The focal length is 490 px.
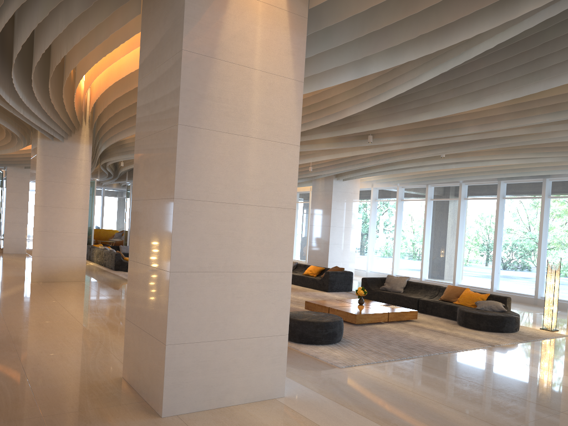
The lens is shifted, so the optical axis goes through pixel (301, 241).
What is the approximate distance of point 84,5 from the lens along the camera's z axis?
15.6ft

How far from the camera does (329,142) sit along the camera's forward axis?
10551 mm

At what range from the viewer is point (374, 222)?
63.1 ft

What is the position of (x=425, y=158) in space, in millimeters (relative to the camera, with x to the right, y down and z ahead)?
(3100, -2060, 12285)

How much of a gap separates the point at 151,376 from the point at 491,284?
40.9 ft

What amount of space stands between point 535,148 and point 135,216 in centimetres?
852

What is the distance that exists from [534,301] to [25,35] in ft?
43.1

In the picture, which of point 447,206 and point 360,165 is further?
point 447,206

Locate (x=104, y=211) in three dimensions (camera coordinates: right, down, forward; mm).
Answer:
(-11741, -1813, 29393)

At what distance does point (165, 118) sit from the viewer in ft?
14.5

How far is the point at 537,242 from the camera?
13839 mm

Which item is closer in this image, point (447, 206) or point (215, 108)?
point (215, 108)

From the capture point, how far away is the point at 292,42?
15.6 feet

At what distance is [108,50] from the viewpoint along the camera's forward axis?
22.0 feet

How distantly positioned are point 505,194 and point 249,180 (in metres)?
12.1

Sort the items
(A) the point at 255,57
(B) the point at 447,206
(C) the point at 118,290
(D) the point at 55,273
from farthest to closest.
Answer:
(B) the point at 447,206, (D) the point at 55,273, (C) the point at 118,290, (A) the point at 255,57

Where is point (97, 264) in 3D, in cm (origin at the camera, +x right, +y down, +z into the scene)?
(-719, 83, 1741)

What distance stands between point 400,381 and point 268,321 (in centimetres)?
193

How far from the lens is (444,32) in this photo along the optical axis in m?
4.73

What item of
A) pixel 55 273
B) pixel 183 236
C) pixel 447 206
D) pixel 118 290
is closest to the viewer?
pixel 183 236

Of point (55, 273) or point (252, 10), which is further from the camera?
point (55, 273)

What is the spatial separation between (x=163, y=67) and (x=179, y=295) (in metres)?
2.09

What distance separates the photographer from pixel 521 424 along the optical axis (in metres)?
4.56
